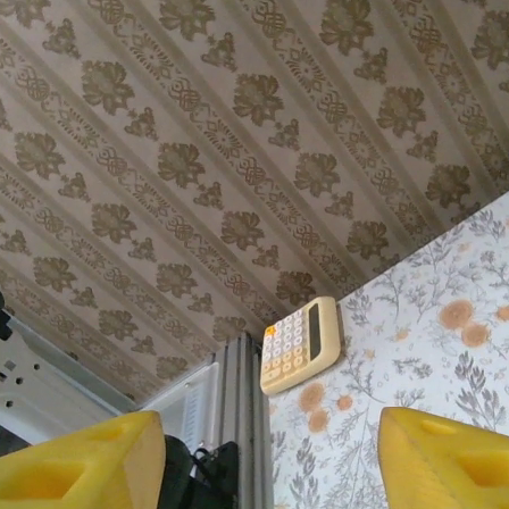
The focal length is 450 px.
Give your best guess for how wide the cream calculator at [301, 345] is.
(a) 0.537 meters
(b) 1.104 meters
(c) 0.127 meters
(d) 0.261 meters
(c) 0.127 meters

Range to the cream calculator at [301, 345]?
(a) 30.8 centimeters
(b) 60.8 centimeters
(b) 60.8 centimeters

